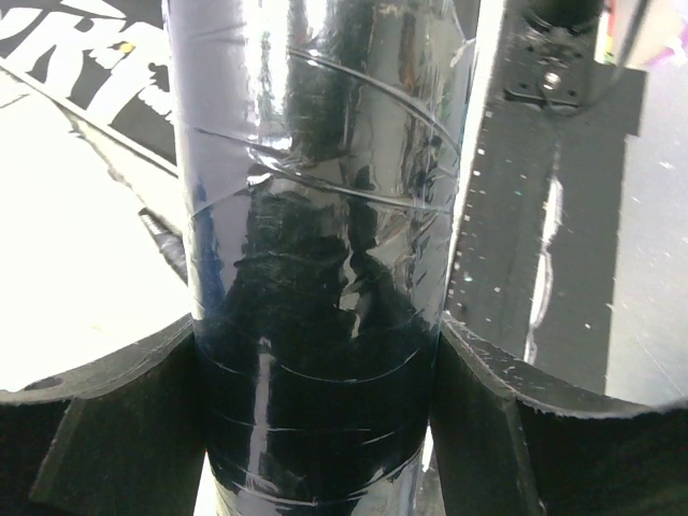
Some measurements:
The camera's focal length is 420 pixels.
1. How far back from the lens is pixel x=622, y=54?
14.3 inches
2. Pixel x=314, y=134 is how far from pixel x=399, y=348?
1.9 inches
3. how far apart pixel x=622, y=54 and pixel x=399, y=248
16.0 inches
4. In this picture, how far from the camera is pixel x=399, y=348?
3.7 inches
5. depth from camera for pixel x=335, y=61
2.7 inches
